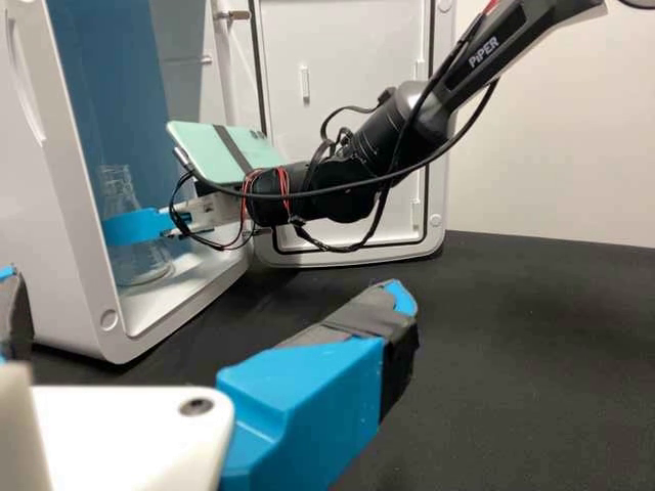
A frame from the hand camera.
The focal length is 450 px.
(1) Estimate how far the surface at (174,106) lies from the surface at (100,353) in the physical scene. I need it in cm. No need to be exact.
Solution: About 31 centimetres.
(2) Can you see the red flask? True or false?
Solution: False.
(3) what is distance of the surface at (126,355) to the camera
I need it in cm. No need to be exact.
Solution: About 43 centimetres.
